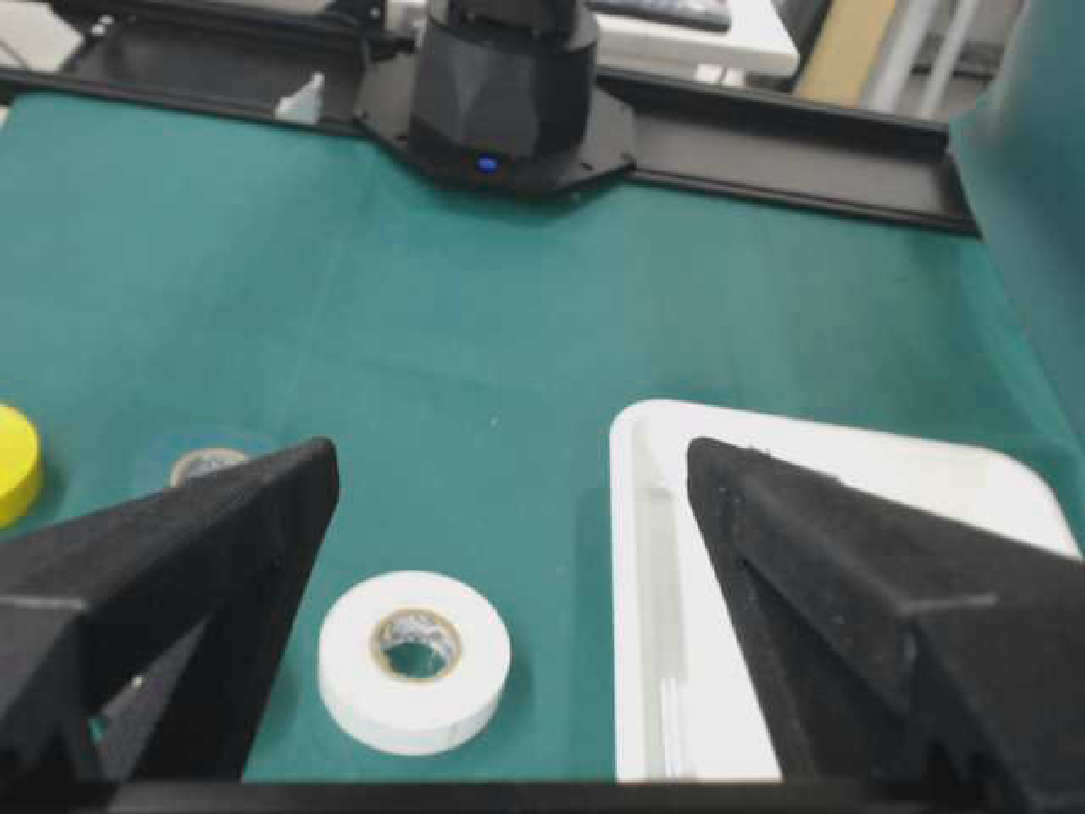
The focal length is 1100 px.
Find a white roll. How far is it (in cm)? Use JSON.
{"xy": [400, 713], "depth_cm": 40.7}
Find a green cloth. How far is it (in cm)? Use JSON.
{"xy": [216, 275], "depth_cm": 61.7}
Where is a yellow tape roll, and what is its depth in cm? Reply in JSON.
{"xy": [27, 487], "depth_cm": 46.7}
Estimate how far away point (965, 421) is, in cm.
63.7
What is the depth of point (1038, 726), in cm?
7.8
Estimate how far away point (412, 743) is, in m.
0.409
